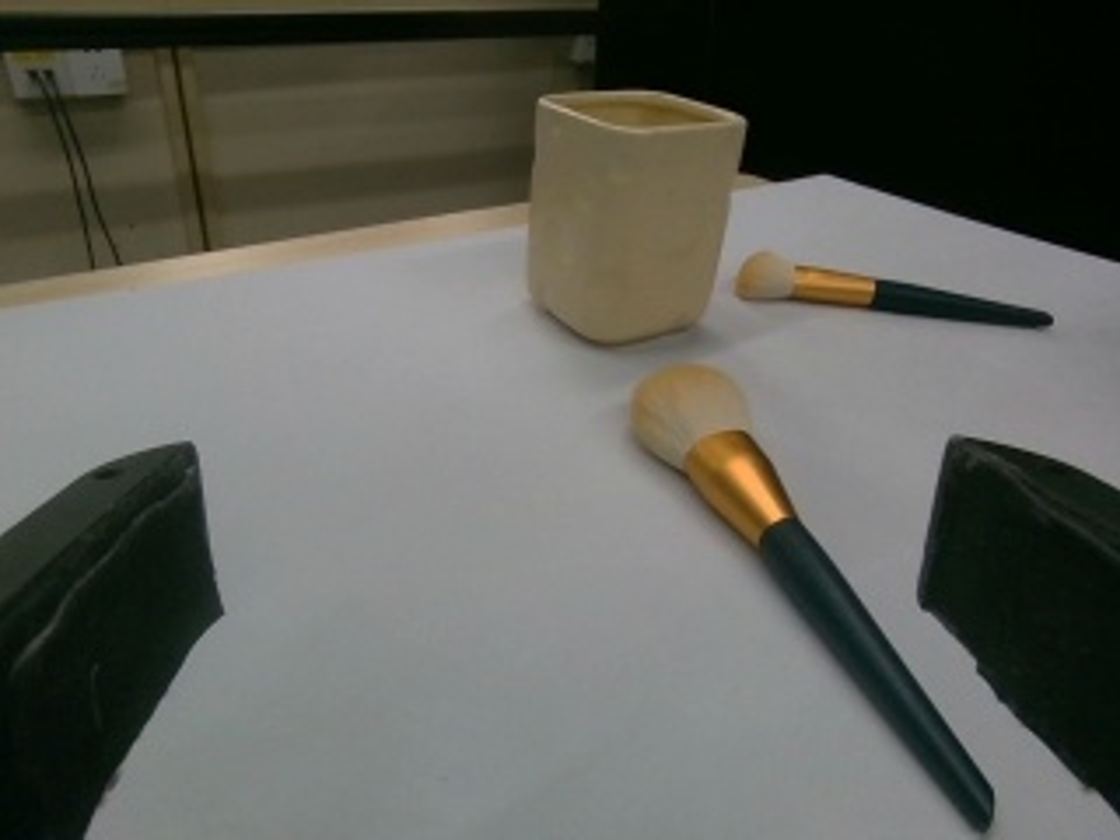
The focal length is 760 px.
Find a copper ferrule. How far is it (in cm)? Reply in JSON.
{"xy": [729, 470], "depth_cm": 27.1}
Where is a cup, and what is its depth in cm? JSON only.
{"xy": [635, 148], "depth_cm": 32.9}
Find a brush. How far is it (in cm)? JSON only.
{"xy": [687, 411], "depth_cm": 29.1}
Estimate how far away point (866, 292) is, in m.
0.437
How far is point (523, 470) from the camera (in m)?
0.300
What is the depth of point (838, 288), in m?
0.439
